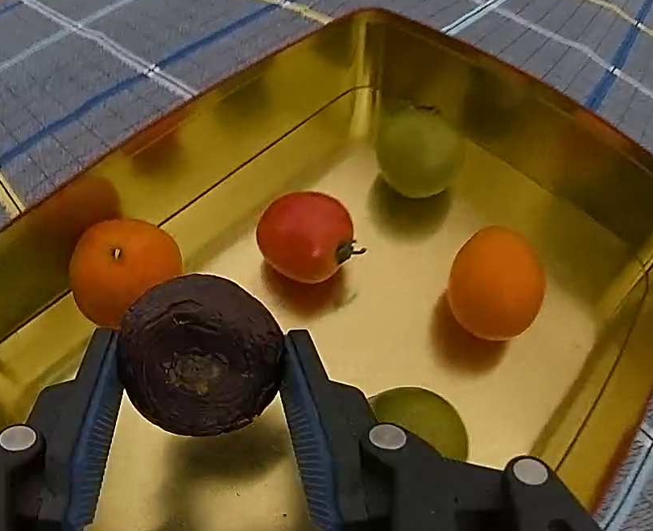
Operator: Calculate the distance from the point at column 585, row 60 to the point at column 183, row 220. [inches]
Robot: It's about 10.9 in.
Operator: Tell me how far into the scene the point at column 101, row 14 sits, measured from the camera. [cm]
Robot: About 30.1 cm from the camera.
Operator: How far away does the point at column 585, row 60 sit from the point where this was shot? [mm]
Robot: Maybe 280 mm.
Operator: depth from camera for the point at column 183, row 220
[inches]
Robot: Its depth is about 7.7 in.
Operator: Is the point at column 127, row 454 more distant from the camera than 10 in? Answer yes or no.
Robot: no
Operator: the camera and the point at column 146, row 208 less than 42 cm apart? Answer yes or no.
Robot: yes
